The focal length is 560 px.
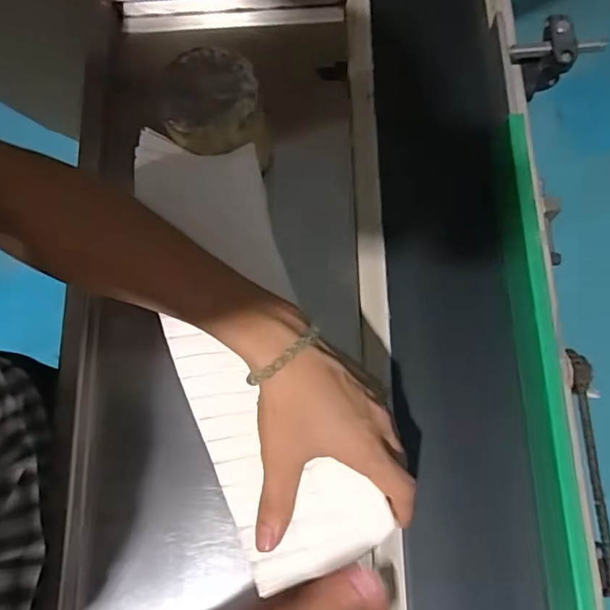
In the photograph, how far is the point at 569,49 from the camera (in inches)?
19.69

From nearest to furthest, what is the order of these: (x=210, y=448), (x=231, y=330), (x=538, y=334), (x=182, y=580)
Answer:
(x=231, y=330) → (x=210, y=448) → (x=182, y=580) → (x=538, y=334)

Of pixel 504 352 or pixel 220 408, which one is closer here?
pixel 220 408

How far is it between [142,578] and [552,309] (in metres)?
0.407

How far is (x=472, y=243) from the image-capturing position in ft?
1.726

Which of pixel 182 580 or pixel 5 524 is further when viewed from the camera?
pixel 182 580

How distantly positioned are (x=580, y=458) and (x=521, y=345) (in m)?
0.114

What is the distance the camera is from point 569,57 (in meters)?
0.496

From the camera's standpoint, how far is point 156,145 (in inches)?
17.82

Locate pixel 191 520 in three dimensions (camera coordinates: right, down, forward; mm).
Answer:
(-89, 168, 440)

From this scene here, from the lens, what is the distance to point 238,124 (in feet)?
1.389

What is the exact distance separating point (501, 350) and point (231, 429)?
28.9 centimetres

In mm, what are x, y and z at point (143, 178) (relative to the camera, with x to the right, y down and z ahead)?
(-128, -100, 446)

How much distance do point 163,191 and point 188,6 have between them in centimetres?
23.0

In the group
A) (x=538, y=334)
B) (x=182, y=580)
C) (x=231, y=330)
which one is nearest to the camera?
(x=231, y=330)

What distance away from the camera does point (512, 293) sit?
515 millimetres

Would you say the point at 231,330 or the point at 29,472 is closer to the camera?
the point at 231,330

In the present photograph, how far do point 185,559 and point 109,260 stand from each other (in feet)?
0.815

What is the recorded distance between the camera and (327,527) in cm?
37.0

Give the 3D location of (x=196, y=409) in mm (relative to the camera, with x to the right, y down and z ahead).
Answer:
(-75, 73, 392)

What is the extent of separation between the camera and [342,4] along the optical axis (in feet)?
1.840

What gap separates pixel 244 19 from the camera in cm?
57.4

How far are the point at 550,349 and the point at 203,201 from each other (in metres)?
0.335
